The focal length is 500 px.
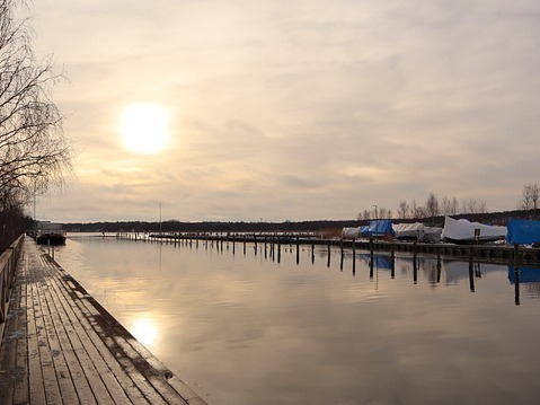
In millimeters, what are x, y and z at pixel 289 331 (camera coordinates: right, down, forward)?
(580, 3904, 15043)

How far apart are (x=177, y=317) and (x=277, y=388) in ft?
28.3

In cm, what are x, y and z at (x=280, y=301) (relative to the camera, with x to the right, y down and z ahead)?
(44, 434, 2163)

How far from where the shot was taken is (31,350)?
8.86m

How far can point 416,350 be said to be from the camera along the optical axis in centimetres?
1293

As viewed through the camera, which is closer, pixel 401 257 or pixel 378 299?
pixel 378 299

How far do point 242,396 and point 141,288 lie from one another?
18898mm

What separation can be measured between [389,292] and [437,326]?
8.94 metres

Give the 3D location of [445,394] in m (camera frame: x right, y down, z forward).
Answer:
(3.34, 3.65, 9.48)

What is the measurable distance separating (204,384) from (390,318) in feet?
31.6

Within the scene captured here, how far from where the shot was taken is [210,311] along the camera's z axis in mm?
18729

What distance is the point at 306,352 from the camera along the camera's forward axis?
12337 mm

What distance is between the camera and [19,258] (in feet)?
118

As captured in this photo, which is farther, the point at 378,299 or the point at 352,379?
the point at 378,299

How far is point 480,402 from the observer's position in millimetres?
9145

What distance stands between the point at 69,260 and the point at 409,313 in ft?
141

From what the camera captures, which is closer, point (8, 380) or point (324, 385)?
point (8, 380)

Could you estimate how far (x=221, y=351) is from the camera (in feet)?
40.9

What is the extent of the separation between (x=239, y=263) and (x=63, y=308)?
1356 inches

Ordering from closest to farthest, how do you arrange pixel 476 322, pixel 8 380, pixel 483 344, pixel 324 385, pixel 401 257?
pixel 8 380, pixel 324 385, pixel 483 344, pixel 476 322, pixel 401 257

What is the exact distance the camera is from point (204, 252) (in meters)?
72.2

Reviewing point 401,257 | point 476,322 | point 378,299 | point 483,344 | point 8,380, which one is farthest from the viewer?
point 401,257

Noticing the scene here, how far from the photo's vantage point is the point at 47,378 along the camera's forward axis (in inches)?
283
